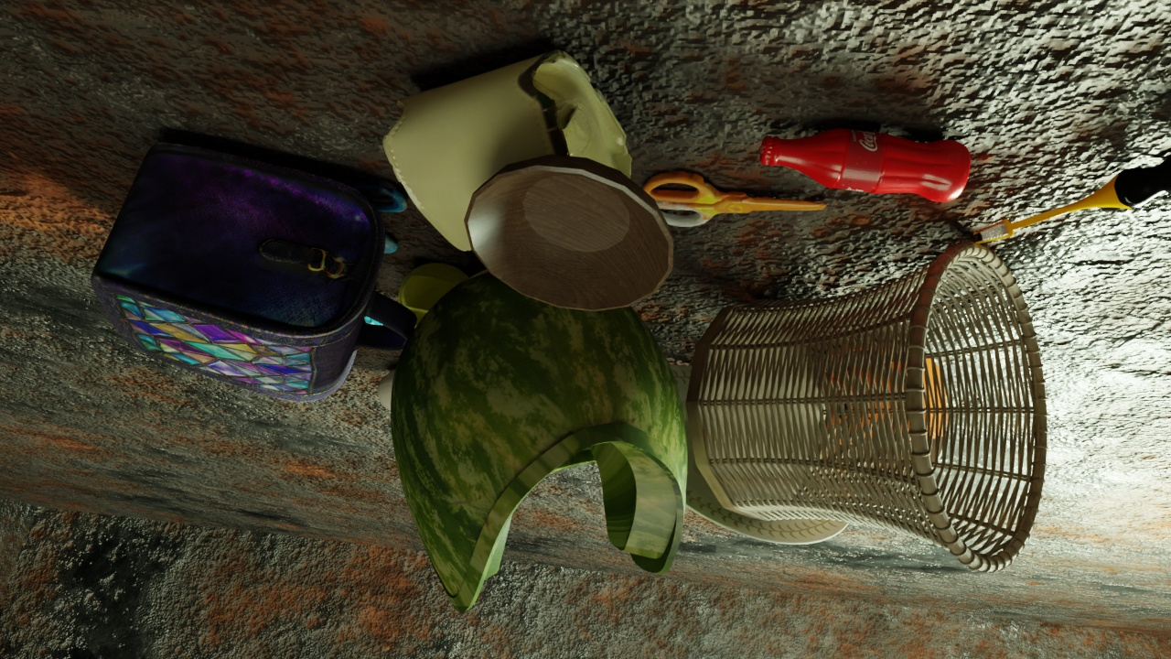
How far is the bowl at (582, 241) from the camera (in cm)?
46.8
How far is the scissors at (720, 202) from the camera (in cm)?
58.7
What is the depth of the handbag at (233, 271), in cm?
66.7
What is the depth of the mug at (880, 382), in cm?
80.7
